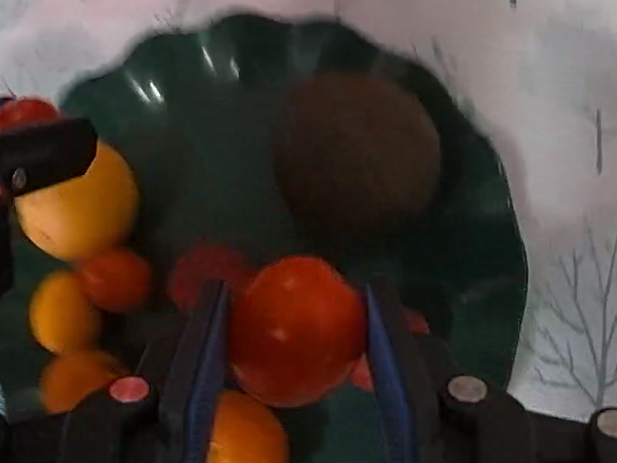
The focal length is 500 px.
Operator: When the brown round fruit at pixel (x=360, y=156) is spotted after the yellow fruit at pixel (x=80, y=205) during a straight side-to-side glance across the photo, toward which side, right or left, is the glance moving?
Robot: Right
Operator: A vertical partition drawn in the image halfway between the brown round fruit at pixel (x=360, y=156) and the yellow fruit at pixel (x=80, y=205) splits the picture in two. Which part holds the brown round fruit at pixel (x=360, y=156): right or left?
Robot: Right
Operator: If a horizontal line sweeps down the photo from its top edge, which would it touch first, the yellow fruit at pixel (x=80, y=205) or the small red fruit at pixel (x=117, y=280)?
Robot: The yellow fruit
Operator: Counting pixel rows from the top of the image, which of the brown round fruit at pixel (x=360, y=156) or the small red fruit at pixel (x=117, y=280) has the lower row index?
Robot: The brown round fruit
Operator: To remove the part of the dark green leaf-shaped plate at pixel (x=212, y=106) from the shot by discarding one half, left or right, which half goes?
Robot: Left
